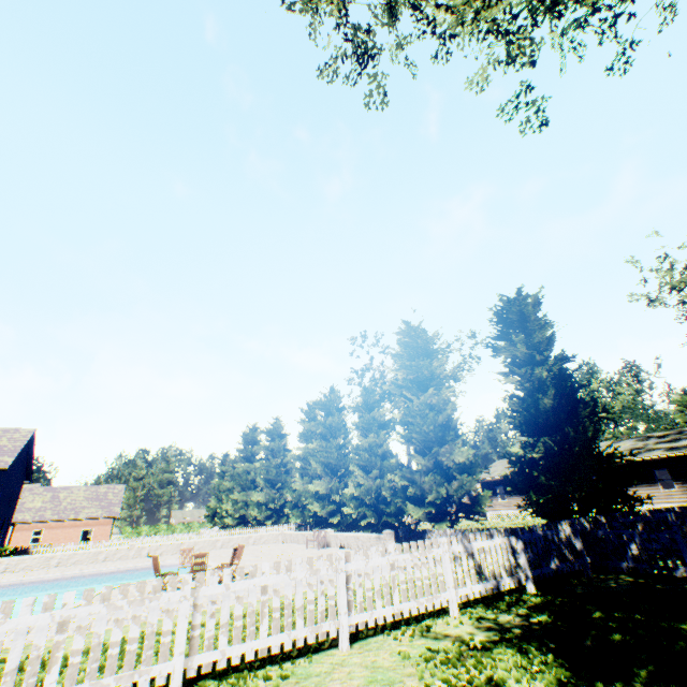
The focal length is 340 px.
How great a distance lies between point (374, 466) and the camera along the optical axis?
77.7 ft

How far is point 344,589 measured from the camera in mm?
6207

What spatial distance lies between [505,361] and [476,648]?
1384 centimetres

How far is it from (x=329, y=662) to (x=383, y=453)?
19.5m

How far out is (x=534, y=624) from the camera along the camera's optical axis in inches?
253

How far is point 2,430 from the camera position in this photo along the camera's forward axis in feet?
107

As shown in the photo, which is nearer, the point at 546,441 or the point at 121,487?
the point at 546,441

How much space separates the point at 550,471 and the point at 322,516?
18660 mm

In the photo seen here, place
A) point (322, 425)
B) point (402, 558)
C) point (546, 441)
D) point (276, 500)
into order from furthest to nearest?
point (276, 500)
point (322, 425)
point (546, 441)
point (402, 558)

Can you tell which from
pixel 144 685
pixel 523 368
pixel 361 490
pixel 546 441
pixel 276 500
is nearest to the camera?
pixel 144 685

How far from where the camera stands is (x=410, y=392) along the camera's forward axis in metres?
21.8

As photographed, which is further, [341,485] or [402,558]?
[341,485]

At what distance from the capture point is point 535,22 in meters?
9.29

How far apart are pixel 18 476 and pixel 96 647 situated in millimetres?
41709

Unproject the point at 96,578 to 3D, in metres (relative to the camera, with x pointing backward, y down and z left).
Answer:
(-18.77, 12.81, 13.52)

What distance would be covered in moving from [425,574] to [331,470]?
2176 centimetres

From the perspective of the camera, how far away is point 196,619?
5.09 metres

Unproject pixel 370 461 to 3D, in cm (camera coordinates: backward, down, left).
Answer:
(-2347, 803, -187)

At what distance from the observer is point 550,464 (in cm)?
1424

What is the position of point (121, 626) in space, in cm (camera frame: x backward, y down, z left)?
(-467, 384, 301)

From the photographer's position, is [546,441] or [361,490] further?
[361,490]

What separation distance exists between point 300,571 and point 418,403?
49.3 feet

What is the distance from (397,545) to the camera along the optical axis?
23.5 ft
